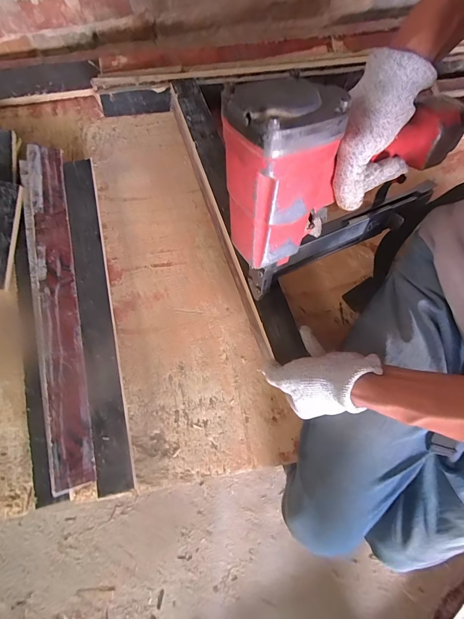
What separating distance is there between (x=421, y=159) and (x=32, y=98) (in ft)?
2.135

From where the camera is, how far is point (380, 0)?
67.1 cm

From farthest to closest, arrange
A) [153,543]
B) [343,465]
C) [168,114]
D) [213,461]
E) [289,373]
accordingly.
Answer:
[153,543], [168,114], [213,461], [343,465], [289,373]

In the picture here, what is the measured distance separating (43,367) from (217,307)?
252 mm

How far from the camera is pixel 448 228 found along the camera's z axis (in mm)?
364

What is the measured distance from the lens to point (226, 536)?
0.982m

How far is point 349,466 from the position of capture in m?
0.383

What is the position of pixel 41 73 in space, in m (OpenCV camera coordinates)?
(-0.345, -0.427, 0.562)

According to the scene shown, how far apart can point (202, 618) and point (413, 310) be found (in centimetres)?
110.8

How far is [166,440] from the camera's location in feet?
1.448

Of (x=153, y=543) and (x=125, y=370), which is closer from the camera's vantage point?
(x=125, y=370)

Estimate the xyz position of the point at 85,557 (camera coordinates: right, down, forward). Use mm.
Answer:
(-450, 760, 953)

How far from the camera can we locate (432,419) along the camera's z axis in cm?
27.1

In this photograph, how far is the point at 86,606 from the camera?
3.001 ft

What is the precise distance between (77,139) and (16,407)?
0.463 meters

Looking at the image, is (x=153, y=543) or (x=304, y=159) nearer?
(x=304, y=159)

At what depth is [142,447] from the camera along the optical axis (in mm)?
438

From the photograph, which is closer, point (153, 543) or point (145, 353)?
point (145, 353)

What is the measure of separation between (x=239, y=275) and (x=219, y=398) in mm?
184

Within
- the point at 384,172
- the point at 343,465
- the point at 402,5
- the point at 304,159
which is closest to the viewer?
the point at 304,159

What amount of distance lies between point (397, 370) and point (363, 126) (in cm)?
22.6

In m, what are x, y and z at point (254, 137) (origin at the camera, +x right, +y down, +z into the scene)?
(0.015, -0.115, 0.207)

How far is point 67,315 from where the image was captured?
1.427ft
